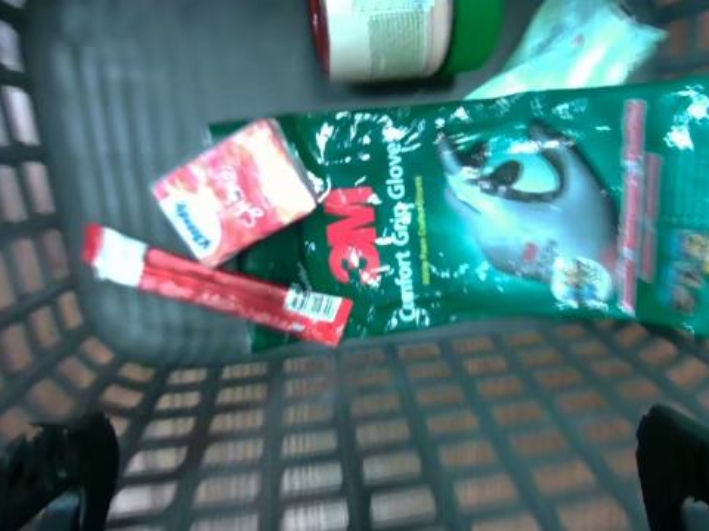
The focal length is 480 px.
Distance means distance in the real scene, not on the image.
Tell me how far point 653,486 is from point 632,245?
18.8 cm

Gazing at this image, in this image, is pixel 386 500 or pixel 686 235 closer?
pixel 386 500

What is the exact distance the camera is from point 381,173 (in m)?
0.27

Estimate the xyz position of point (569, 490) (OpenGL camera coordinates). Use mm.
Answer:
(90, -94, -192)

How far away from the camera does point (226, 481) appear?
0.21 m

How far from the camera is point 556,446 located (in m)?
0.21

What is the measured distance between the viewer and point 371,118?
10.43 inches

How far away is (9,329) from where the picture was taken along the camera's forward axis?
0.751 feet

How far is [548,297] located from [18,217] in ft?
0.90

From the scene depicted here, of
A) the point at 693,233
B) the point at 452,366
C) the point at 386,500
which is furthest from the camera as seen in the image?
the point at 452,366

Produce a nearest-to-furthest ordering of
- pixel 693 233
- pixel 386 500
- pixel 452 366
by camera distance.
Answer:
pixel 386 500, pixel 693 233, pixel 452 366

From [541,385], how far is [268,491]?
147 millimetres

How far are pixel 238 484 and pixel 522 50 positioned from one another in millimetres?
266

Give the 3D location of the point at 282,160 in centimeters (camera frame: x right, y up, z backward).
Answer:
(-3.6, 5.4, -25.0)

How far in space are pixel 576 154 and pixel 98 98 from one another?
25.9cm

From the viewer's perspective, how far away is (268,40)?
0.27 m

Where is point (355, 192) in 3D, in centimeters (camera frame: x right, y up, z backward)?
(0.1, 4.2, -27.4)

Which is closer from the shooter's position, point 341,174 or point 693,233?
point 693,233

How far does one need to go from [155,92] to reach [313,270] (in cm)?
13.2

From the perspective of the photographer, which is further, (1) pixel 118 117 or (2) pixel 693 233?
(1) pixel 118 117

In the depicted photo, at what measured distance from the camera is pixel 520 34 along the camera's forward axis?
10.70 inches

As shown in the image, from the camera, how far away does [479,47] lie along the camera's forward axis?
0.798 ft

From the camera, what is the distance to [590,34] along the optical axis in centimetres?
25.6
